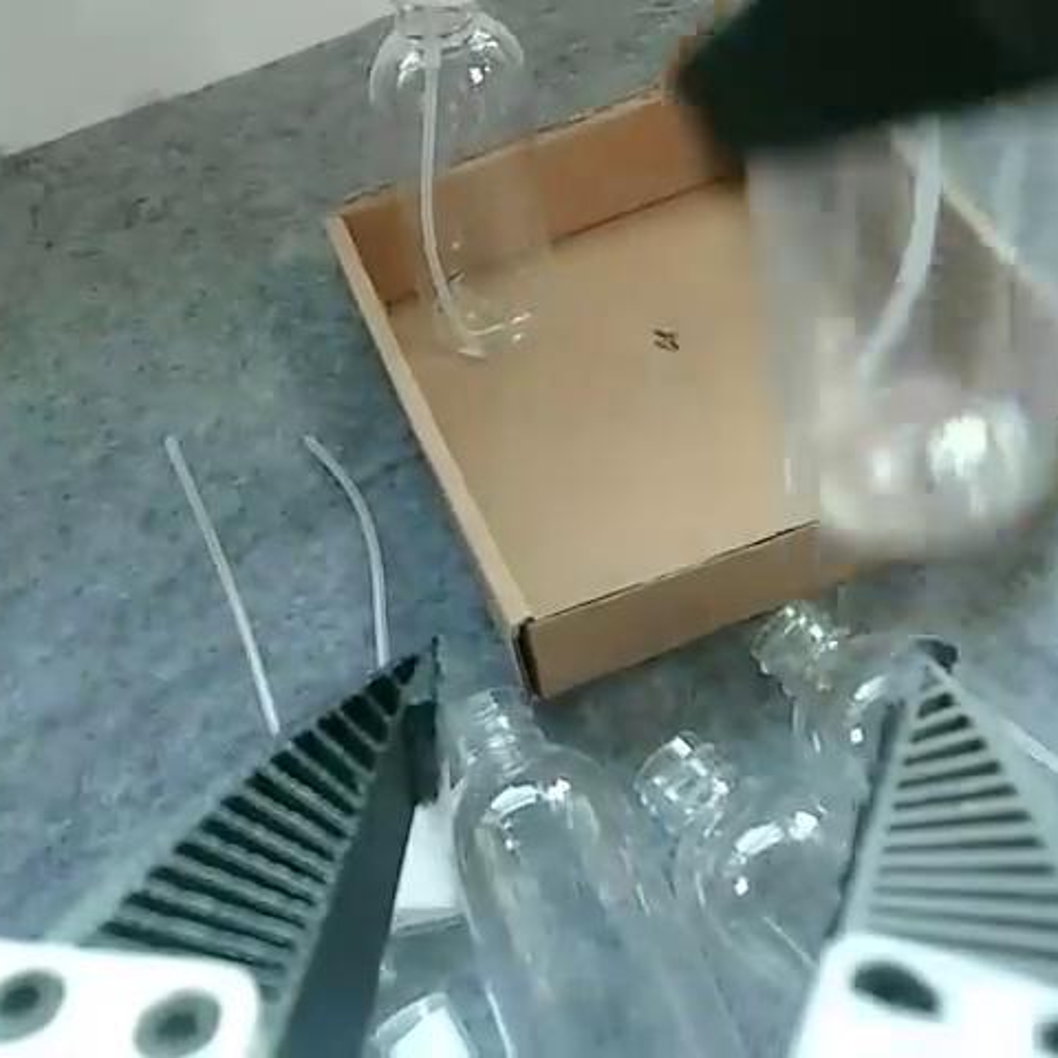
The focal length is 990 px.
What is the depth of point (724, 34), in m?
0.101
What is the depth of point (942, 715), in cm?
10.1
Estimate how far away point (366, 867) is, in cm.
10.4
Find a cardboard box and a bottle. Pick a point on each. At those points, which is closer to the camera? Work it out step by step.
Cardboard box: pixel (607, 457), depth: about 27.8 cm
Bottle: pixel (591, 970), depth: about 21.0 cm
Depths: 21.0 < 27.8
Closer: bottle
